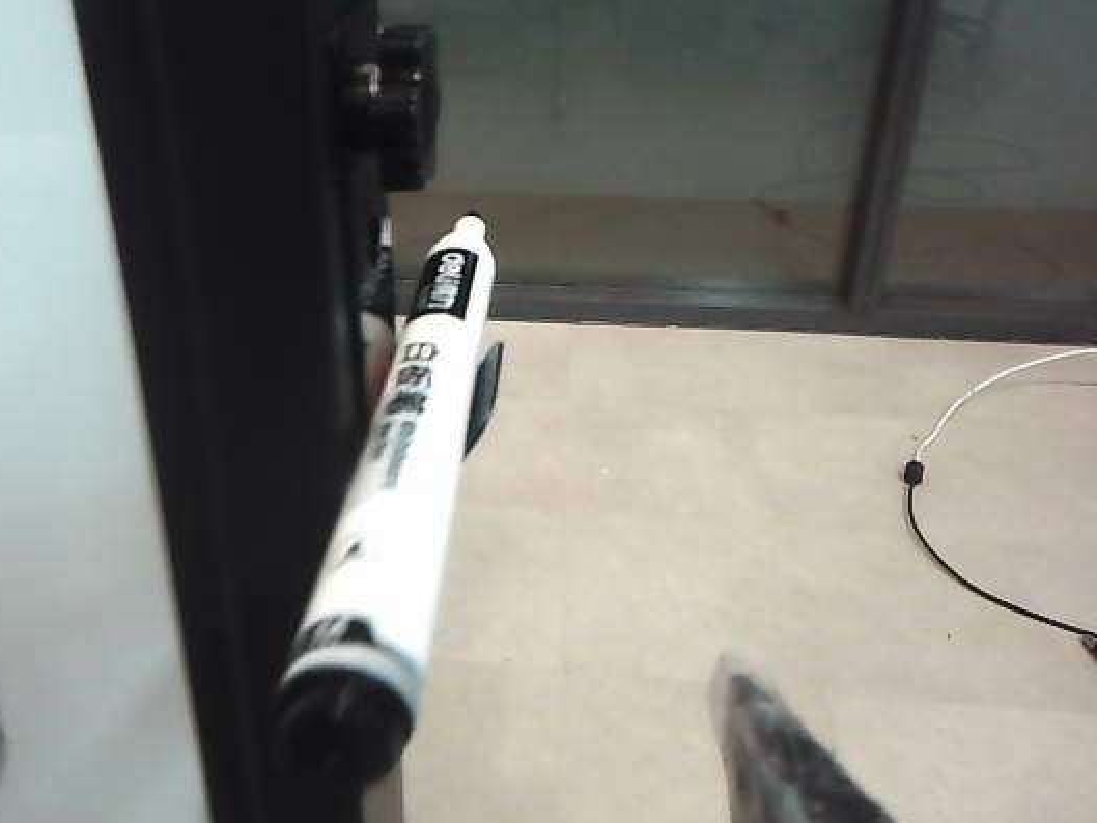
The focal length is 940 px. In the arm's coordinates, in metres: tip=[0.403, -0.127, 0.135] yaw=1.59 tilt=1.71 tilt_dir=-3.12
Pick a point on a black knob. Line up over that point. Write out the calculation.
Black knob: pixel (390, 92)
Going straight down, the gripper lands at: (357, 693)
Offset right in the picture ≈ 0.001 m
Offset up in the picture ≈ 0.049 m
Picture right, in the arm's axes = (cos(yaw), sin(yaw)) = (cos(1.59), sin(1.59)) = (-0.019, 1.000)
Picture up, in the arm's axes = (-sin(yaw), cos(yaw)) = (-1.000, -0.019)
Move = offset right × picture right + offset up × picture up = 0.001 × (-0.019, 1.000) + 0.049 × (-1.000, -0.019) = (-0.049, 0.000) m
New position = tip + move = (0.403, -0.127) + (-0.049, 0.000) = (0.354, -0.127) m
Distance to move = √((-0.049)² + 0.000²) = 0.049 m
Lined up to begin with (within 0.02 m)? 0.049 ≥ 0.02, so no
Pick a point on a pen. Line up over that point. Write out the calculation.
Pen: pixel (403, 475)
Going straight down, the gripper lands at: (357, 693)
Offset right in the picture ≈ 0.003 m
Offset up in the picture ≈ 0.035 m
Picture right, in the arm's axes = (cos(yaw), sin(yaw)) = (cos(1.59), sin(1.59)) = (-0.019, 1.000)
Picture up, in the arm's axes = (-sin(yaw), cos(yaw)) = (-1.000, -0.019)
Move = offset right × picture right + offset up × picture up = 0.003 × (-0.019, 1.000) + 0.035 × (-1.000, -0.019) = (-0.035, 0.002) m
New position = tip + move = (0.403, -0.127) + (-0.035, 0.002) = (0.368, -0.125) m
Distance to move = √((-0.035)² + 0.002²) = 0.035 m
Lined up to begin with (within 0.02 m)? 0.035 ≥ 0.02, so no
